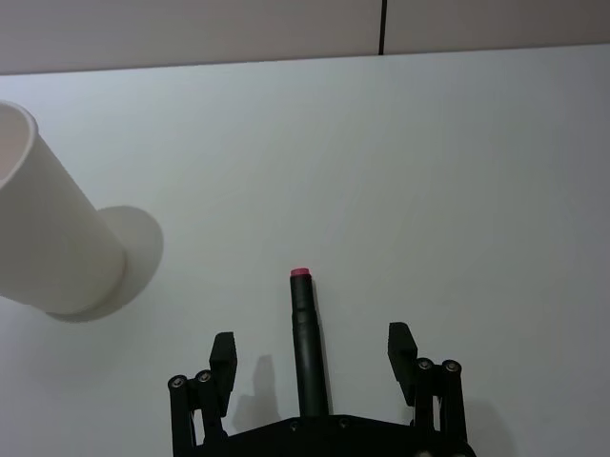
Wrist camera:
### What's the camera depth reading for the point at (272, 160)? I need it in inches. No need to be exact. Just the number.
14

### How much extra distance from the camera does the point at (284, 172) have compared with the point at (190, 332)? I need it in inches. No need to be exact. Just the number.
3

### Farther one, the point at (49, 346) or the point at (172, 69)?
point at (172, 69)

